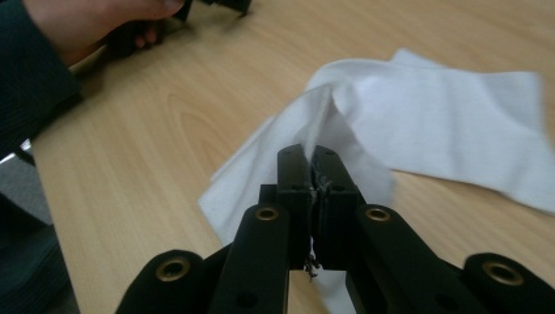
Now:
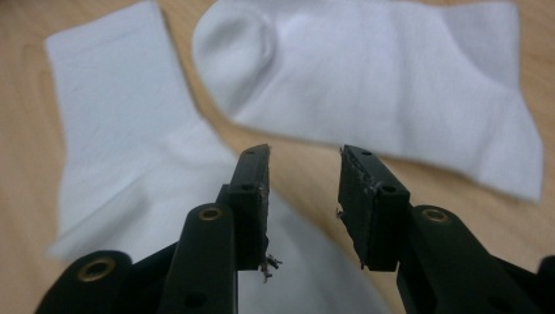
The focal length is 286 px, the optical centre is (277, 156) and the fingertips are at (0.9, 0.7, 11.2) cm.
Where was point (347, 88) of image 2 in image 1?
[410, 129]
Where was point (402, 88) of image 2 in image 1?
[452, 130]
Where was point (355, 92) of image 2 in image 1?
[416, 132]
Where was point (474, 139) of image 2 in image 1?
[510, 168]
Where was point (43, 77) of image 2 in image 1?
[184, 117]
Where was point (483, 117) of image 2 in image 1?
[516, 152]
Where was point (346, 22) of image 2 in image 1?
[407, 83]
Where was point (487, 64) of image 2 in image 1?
[517, 115]
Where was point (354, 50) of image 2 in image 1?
[414, 102]
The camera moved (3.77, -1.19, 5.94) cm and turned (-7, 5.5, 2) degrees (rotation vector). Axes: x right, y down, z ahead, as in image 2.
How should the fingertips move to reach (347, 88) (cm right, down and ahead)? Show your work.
Match in image 1: (410, 129)
Lens distortion: small
Without the rotation = (410, 129) rotated by (7, -5.5, -2) degrees = (379, 91)
Shift in x = 379 - 347 = 32 px
Pixels from centre = 379 - 277 = 102 px
Depth = (focal length * move right - pixels from centre * move ahead) / shift = (286 * 3.77 - 102 * 5.94) / 32 = (1078.22 - 605.88) / 32 = 472.34 / 32 = 14.8 cm
Right of the camera = (x - centre x) * depth / focal length = (347 - 277) * 14.8 / 286 = 3.6 cm
Down from the camera = (y - centre y) * depth / focal length = (88 - 156) * 14.8 / 286 = -3.5 cm
From the fingertips = (right, down, depth) - fingertips = (3.6, -3.5, 14.8) - (0.9, 0.7, 11.2) = (2.7, -4.2, 3.6) cm
Between the fingers? no
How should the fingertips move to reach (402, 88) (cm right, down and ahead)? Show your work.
Match in image 1: (452, 130)
Lens distortion: small, but there's too little parallax to triangulate reliably
Depth ≈ 13.8 cm
Right of the camera = (x - centre x) * depth / focal length = (402 - 277) * 13.8 / 286 = 6.0 cm
Down from the camera = (y - centre y) * depth / focal length = (88 - 156) * 13.8 / 286 = -3.3 cm
From the fingertips = (right, down, depth) - fingertips = (6.0, -3.3, 13.8) - (0.9, 0.7, 11.2) = (5.1, -4.0, 2.6) cm
Between the fingers? no
